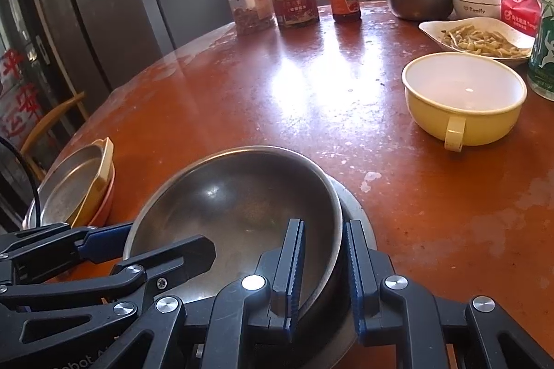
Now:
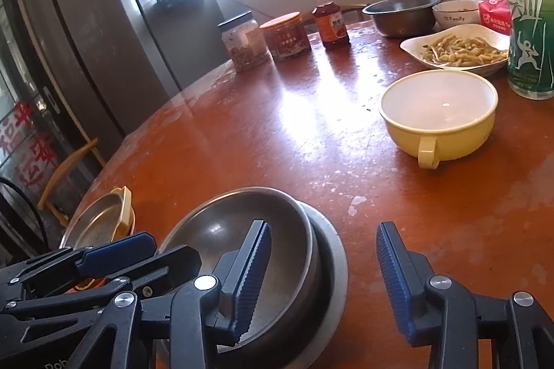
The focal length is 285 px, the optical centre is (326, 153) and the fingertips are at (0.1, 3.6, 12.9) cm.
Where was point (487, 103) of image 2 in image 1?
[516, 93]
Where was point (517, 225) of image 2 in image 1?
[537, 221]
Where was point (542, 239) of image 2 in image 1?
out of view
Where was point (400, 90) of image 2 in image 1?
[424, 66]
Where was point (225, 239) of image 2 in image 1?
[221, 205]
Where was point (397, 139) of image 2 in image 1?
[420, 115]
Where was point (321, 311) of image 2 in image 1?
[345, 301]
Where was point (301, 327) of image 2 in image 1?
[321, 320]
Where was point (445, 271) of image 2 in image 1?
[466, 263]
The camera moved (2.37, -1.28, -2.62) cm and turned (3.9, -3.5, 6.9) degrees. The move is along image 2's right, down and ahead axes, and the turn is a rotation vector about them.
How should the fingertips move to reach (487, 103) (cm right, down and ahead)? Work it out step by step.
Match in image 1: (516, 93)
Lens distortion: too large to triangulate
Estimated depth ≈ 22.5 cm
Right of the camera ≈ 14.6 cm
Down from the camera ≈ -4.6 cm
From the fingertips = (right, down, depth) - fingertips = (14.6, -4.6, 22.5) - (0.1, 3.6, 12.9) = (14.5, -8.2, 9.6) cm
Would closing now pinch that exact spot? no
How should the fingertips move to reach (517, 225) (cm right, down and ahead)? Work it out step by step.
Match in image 1: (537, 221)
Lens distortion: too large to triangulate
Estimated depth ≈ 16.8 cm
Right of the camera ≈ 13.9 cm
Down from the camera ≈ 5.2 cm
From the fingertips = (right, down, depth) - fingertips = (13.9, 5.2, 16.8) - (0.1, 3.6, 12.9) = (13.8, 1.6, 3.9) cm
Would closing now pinch that exact spot? no
